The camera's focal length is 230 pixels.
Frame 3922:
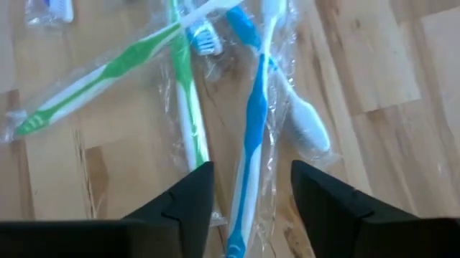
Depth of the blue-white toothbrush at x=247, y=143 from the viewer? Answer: 13.4 cm
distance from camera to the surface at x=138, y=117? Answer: 15.5 cm
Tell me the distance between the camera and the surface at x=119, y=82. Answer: 15.9 cm
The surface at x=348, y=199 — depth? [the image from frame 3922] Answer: 6.8 cm
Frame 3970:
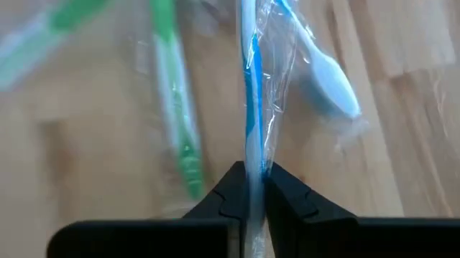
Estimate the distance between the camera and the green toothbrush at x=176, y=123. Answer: 11.8 cm
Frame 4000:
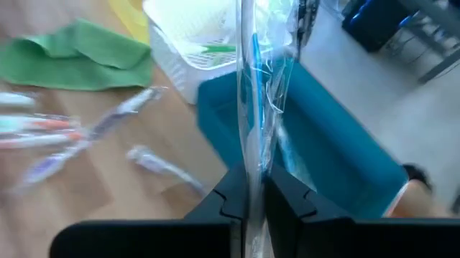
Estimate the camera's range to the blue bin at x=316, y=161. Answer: 35.2 cm
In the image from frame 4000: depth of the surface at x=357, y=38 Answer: 254.0 cm
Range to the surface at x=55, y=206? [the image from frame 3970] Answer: 12.1 cm
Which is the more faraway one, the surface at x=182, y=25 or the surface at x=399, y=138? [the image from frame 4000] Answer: the surface at x=399, y=138
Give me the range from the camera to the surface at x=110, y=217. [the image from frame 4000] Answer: 24.1 cm
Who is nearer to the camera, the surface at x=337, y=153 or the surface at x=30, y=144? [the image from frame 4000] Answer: the surface at x=30, y=144
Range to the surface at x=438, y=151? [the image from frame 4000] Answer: 186.3 cm
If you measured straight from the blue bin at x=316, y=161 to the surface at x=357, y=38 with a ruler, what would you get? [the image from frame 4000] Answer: 270.9 cm
